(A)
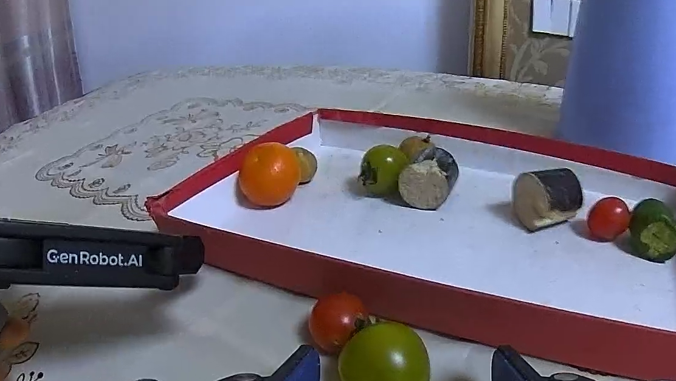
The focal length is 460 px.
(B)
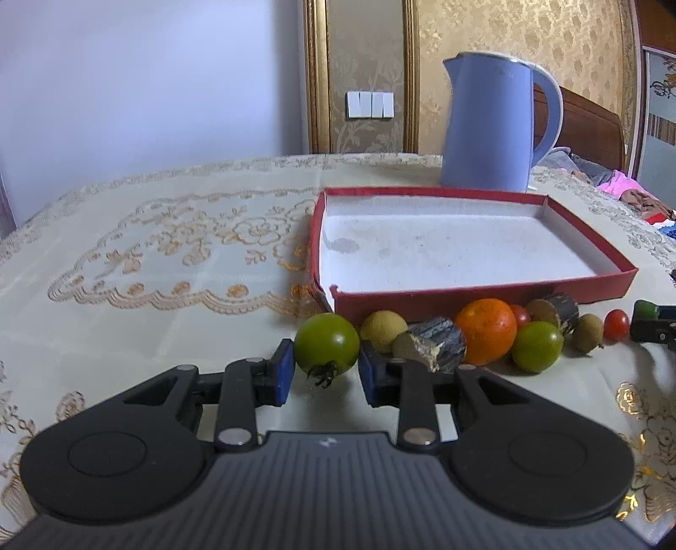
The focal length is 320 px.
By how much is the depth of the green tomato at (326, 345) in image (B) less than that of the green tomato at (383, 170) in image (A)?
16.1 cm.
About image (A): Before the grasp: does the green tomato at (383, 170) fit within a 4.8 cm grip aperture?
Yes.
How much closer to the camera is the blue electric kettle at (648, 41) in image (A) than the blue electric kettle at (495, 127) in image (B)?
6.4 cm.
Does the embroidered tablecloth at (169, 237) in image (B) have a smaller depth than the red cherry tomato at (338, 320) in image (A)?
No.
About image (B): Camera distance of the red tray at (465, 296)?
19.0 cm.
